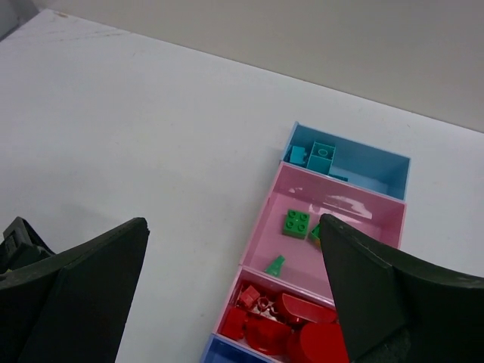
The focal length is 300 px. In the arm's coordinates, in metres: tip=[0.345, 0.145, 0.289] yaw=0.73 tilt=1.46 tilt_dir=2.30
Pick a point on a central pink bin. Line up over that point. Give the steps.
Central pink bin: at (299, 189)
Spot straight below the gripper: (238, 310)
Offset right in the image ~ 0.091 m
Offset up in the image ~ 0.174 m
Image right, in the arm's axes = (cos(yaw), sin(yaw)) = (cos(0.73), sin(0.73)) = (0.745, 0.667)
Image up, in the arm's axes = (-sin(yaw), cos(yaw)) = (-0.667, 0.745)
Move = offset right * image right + offset up * image up = 0.091 * (0.745, 0.667) + 0.174 * (-0.667, 0.745) = (-0.048, 0.190) m
Target = tip + move = (0.345, 0.145) + (-0.048, 0.190) = (0.297, 0.335) m
Distance to move = sqrt((-0.048)**2 + 0.190**2) = 0.196 m
Lined up to begin with (within 0.02 m)? 0.196 >= 0.02, so no
